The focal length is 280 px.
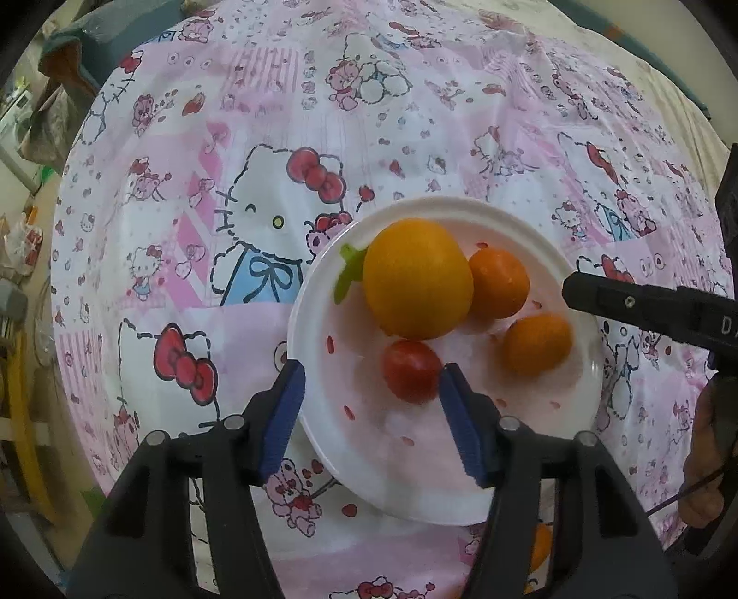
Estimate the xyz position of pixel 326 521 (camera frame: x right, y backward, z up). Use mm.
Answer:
(-25, -123, -129)

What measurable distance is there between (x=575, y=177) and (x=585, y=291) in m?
0.186

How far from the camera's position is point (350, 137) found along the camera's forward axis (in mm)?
208

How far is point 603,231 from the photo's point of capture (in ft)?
0.631

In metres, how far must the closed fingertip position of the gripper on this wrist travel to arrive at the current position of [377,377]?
0.029

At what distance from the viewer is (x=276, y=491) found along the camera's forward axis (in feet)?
0.408

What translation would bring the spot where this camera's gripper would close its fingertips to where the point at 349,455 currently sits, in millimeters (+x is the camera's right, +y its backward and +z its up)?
(-10, 6, -44)

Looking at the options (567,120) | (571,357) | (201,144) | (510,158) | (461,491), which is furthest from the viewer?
(567,120)

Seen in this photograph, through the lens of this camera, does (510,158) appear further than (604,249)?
Yes

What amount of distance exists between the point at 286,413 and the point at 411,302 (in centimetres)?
7.1

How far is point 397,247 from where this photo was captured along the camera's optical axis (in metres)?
0.128

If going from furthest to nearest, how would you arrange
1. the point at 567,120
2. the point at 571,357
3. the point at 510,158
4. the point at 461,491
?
the point at 567,120, the point at 510,158, the point at 571,357, the point at 461,491

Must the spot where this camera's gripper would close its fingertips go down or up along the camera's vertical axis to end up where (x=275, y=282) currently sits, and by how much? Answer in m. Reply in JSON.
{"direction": "up", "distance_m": 0.043}

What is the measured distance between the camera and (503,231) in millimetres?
182

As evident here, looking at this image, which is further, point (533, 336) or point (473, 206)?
point (473, 206)

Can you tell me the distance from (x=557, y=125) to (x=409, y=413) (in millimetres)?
345

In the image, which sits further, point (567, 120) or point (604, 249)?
point (567, 120)

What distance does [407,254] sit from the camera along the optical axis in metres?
0.126

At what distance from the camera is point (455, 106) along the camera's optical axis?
241 mm

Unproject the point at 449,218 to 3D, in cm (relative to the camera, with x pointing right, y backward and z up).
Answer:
(5.2, -18.1, 5.2)

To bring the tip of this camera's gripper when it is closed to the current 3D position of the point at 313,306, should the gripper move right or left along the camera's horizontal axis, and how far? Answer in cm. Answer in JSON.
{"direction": "left", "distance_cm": 3.0}

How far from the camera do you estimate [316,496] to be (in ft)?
0.416

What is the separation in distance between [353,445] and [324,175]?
179mm

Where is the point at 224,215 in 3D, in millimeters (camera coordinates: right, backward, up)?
(-101, -173, 56)

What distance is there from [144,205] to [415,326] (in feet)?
0.682

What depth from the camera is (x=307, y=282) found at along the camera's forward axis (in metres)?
0.149

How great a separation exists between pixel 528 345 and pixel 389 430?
0.093m
